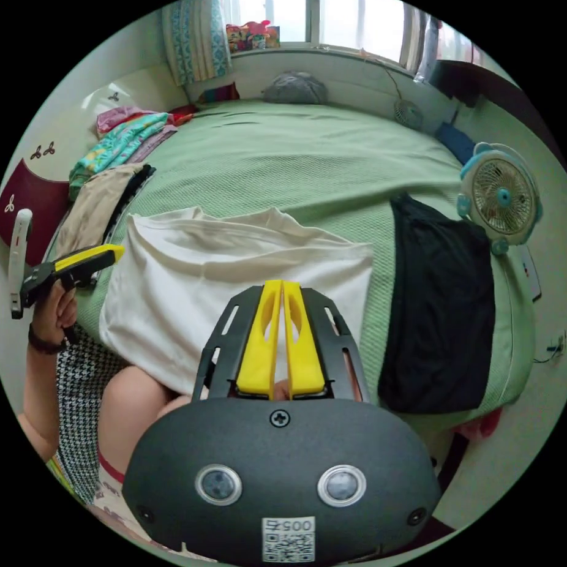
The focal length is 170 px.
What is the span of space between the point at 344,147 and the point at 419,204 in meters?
0.282

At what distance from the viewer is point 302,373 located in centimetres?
6.2

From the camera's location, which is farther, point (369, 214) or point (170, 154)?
point (170, 154)

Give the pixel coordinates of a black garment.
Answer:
(444,297)

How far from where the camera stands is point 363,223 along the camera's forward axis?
258 mm

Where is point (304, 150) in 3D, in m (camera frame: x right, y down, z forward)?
(0.053, -0.346, 0.364)

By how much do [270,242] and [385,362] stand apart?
225mm

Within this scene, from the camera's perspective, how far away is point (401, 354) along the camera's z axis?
16.3 cm

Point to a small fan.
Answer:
[502,196]

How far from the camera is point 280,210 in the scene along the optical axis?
0.843 ft

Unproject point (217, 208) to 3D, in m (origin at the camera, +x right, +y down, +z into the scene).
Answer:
(-0.124, -0.140, 0.289)

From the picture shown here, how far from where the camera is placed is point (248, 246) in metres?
0.245

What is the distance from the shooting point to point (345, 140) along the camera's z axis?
0.419m

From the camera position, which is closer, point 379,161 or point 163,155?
point 379,161

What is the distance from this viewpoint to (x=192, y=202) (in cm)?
29.9

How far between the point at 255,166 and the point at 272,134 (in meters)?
0.234

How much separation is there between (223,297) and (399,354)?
236mm

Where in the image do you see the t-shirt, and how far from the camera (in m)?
(236,278), 0.231 m

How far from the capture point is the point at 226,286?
0.745ft

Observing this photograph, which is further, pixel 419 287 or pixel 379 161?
pixel 379 161
